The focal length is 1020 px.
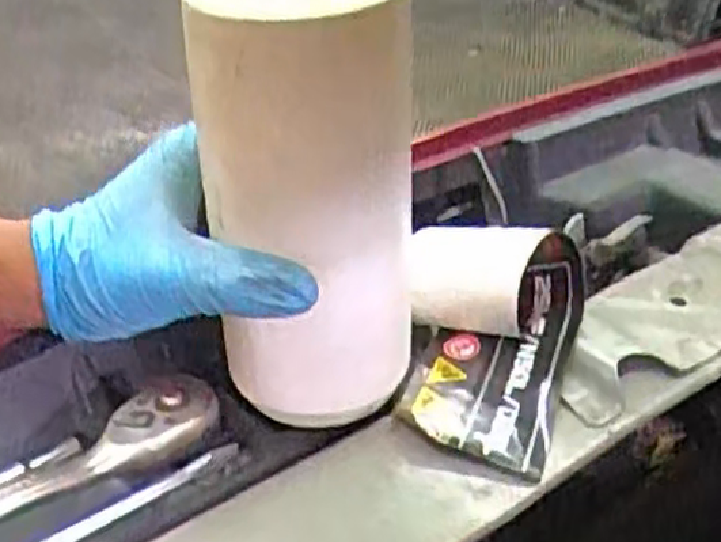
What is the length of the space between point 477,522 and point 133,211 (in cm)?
18.1

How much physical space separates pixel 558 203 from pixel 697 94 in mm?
157

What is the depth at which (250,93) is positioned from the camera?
357 millimetres

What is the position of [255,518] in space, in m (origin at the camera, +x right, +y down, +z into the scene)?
(-0.040, 0.094, 0.381)

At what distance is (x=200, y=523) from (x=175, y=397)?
0.057 meters

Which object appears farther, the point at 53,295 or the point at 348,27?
the point at 53,295

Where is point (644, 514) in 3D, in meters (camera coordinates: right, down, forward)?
(0.153, 0.131, 0.553)

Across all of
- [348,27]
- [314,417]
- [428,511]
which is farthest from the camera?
[314,417]

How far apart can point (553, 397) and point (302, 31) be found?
0.666ft

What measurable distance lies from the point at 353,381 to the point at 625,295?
171 millimetres

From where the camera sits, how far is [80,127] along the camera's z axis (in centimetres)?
227.7

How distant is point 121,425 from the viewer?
40.6cm

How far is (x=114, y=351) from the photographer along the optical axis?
1.450 feet

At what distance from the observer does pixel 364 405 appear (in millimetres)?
424

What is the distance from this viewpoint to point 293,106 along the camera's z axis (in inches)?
14.44

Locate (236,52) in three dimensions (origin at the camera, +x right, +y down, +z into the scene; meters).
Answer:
(-0.042, -0.075, 0.351)

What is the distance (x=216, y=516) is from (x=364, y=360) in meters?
0.084

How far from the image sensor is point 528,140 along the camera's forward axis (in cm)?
64.9

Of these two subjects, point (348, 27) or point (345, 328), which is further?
point (345, 328)

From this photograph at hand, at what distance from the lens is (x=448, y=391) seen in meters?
0.449

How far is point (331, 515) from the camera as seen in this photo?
1.249 ft

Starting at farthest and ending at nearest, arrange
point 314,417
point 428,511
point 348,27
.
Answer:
point 314,417 > point 428,511 > point 348,27

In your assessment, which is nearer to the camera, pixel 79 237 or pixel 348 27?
pixel 348 27
